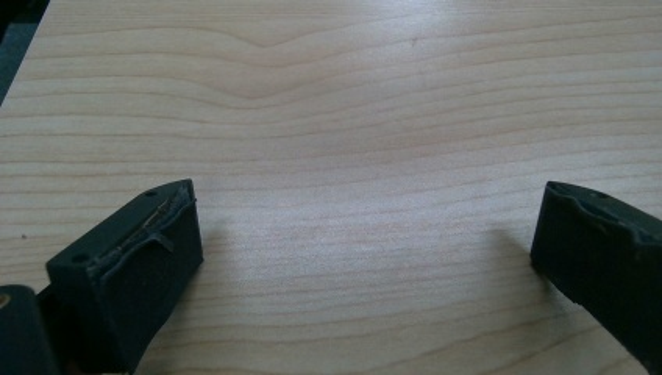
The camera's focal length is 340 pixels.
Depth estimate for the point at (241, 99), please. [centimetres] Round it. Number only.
12
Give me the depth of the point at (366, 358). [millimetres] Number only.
89
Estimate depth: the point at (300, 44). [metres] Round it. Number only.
0.13
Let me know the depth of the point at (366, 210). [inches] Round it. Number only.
4
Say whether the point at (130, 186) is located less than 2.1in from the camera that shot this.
no
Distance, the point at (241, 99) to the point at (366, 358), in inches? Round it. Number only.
4
